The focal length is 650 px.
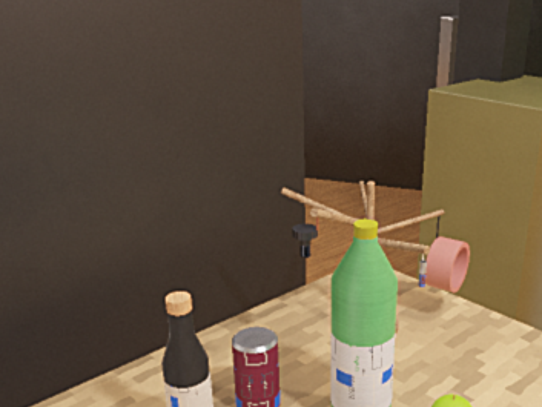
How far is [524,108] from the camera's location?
76.77 inches

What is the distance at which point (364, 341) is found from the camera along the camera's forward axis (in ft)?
2.697

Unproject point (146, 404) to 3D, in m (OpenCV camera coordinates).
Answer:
(-0.187, 0.305, 0.985)

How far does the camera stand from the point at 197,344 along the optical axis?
0.832 meters

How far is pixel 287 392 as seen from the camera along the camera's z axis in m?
0.993

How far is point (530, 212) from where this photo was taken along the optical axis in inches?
79.34

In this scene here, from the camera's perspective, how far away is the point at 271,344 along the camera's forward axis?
35.61 inches

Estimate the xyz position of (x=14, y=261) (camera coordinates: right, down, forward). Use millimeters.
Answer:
(-433, 102, 1154)

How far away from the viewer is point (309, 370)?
104.3 centimetres

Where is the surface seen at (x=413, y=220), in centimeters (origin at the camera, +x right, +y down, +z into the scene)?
(24.7, 2.9, 110.6)

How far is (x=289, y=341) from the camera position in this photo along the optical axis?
1129mm

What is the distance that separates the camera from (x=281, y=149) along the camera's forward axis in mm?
1482
